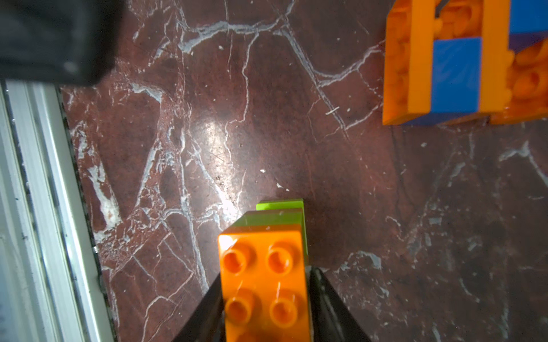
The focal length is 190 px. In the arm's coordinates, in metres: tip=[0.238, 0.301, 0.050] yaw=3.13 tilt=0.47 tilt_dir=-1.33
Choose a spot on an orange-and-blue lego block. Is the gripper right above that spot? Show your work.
Orange-and-blue lego block: at (457, 54)
Going straight down, the gripper lands at: (270, 277)
Gap right in the picture ~ 0.086 m
Gap up in the picture ~ 0.100 m
Picture right, in the arm's axes = (cos(yaw), sin(yaw)) = (cos(3.13), sin(3.13)) = (-1.000, 0.012)
Picture up, in the arm's axes = (-sin(yaw), cos(yaw)) = (-0.012, -1.000)
Move = gap right * picture right + gap up * picture up = 0.086 * (-1.000, 0.012) + 0.100 * (-0.012, -1.000) = (-0.087, -0.099) m
Goal = tip + move = (0.238, 0.301) + (-0.087, -0.099) = (0.151, 0.202) m
Length of the move = sqrt((-0.087)**2 + (-0.099)**2) = 0.132 m
Lined up (within 0.02 m)? 0.132 >= 0.02, so no
